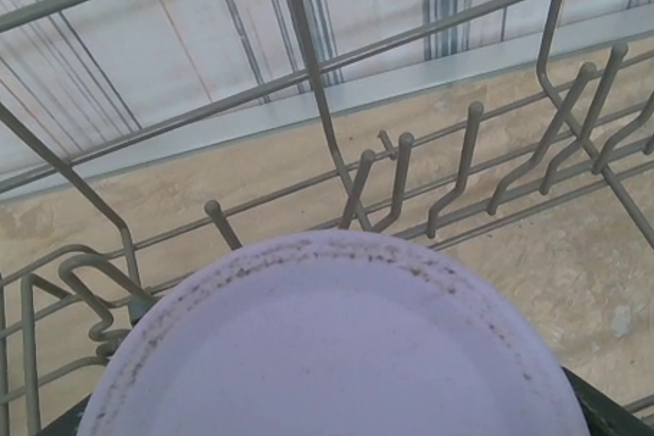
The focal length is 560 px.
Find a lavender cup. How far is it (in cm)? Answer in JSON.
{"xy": [327, 425], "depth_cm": 6.9}
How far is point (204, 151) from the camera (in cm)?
34.5
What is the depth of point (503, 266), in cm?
27.5
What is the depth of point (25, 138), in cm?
20.1
